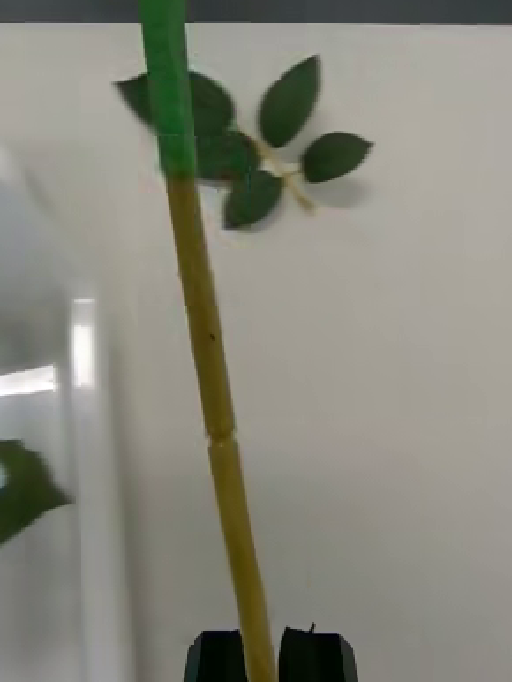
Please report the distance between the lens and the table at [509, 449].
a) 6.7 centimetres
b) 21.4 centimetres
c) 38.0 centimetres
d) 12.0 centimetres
c
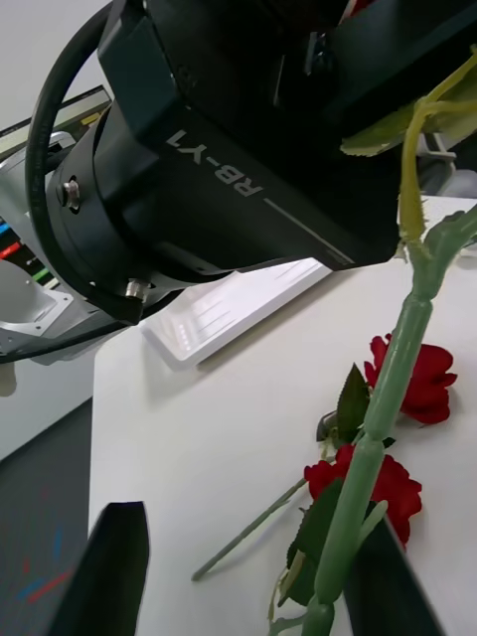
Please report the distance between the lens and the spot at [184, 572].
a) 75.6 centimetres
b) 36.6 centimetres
b
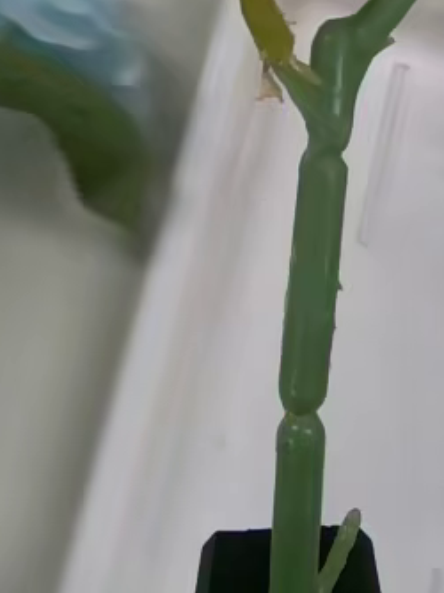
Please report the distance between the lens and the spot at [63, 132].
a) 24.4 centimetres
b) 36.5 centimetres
a
